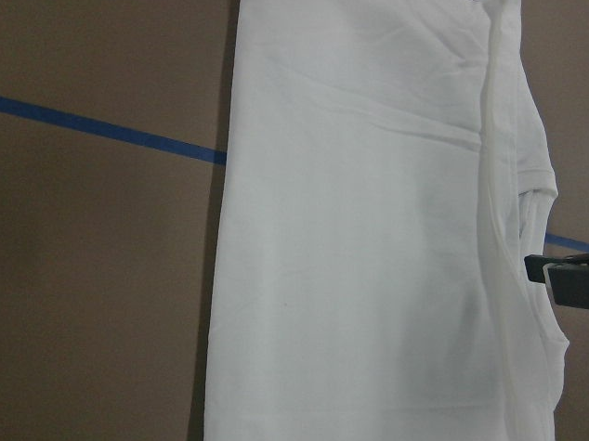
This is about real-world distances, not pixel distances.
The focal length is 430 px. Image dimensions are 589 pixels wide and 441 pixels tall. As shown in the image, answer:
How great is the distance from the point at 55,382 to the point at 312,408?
0.170m

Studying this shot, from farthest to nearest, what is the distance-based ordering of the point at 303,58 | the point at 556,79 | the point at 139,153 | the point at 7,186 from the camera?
the point at 556,79, the point at 303,58, the point at 139,153, the point at 7,186

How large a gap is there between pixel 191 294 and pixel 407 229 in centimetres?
18.6

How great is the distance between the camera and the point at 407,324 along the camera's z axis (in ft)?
1.157

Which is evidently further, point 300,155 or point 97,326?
point 300,155

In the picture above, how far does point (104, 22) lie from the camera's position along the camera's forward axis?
0.299 metres

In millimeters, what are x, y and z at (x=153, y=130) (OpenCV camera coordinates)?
(-98, -63, 301)

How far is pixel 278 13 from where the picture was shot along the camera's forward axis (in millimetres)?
353

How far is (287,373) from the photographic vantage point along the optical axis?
30.8cm

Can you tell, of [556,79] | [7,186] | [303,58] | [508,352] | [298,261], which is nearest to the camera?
[7,186]

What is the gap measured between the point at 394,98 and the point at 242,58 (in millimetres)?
140

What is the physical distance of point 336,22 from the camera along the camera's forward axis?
1.226 feet

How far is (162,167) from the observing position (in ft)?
0.981

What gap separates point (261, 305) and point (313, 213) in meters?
0.082

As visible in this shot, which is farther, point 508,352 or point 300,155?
point 508,352

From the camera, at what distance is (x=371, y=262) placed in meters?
0.348

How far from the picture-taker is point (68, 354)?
26.1 centimetres

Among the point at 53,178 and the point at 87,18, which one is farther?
the point at 87,18

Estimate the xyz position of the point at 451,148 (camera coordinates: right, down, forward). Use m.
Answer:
(0.146, -0.067, 0.401)

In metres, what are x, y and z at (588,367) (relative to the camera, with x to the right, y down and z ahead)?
(0.293, 0.146, 0.427)

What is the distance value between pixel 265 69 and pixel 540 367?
36.2 centimetres

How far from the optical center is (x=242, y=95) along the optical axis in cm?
33.0

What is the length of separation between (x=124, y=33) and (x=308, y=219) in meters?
0.187
